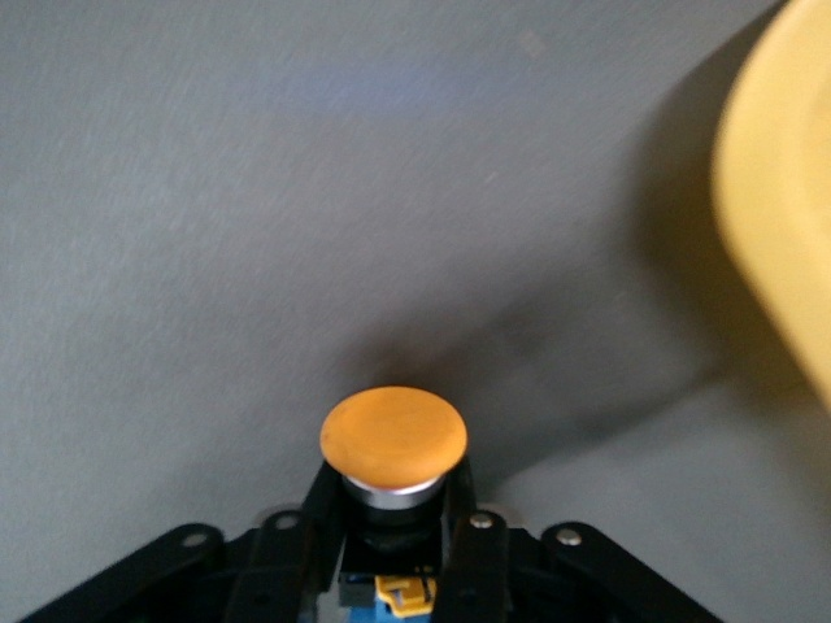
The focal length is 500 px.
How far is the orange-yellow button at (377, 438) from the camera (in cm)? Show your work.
Physical size ≈ 3.9 cm
Edges: (321, 438), (466, 438)
Size in the image = 466 − 321 = 145 px
Distance = focal length × physical size / size in the image = 500 × 3.9 / 145 = 13.4 cm
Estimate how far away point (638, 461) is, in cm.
16.1
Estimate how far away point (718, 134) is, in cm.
12.3
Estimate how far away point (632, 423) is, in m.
0.156
